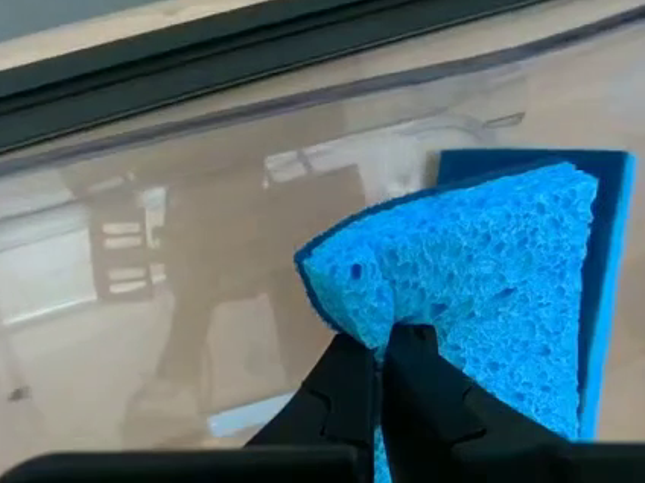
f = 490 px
Estimate, in the real 3D scene, the distance from the point at (x=571, y=287) to the bright-blue sponge located at (x=484, y=265).
A. 0.013m
B. 0.026m

B.

Range to the point at (x=590, y=477)?
A. 0.024m
B. 0.034m

B.

Distance of the bright-blue sponge located at (x=484, y=265) from the lens?
A. 0.050m
B. 0.104m

B.

Depth of the point at (x=478, y=28) from the viewer?
A. 0.182m
B. 0.376m

A.

Say which is more distant from the camera: the point at (x=507, y=316) or the point at (x=282, y=292).
A. the point at (x=507, y=316)
B. the point at (x=282, y=292)

B.

For this image, determine the depth of the point at (x=43, y=433).
A. 0.268m
B. 0.170m

B.

The point at (x=571, y=287) — depth?
A. 0.228m
B. 0.113m

B.

Has the point at (x=343, y=233) got more than 0.14m of space between it and the camera?
A. Yes
B. No

B.

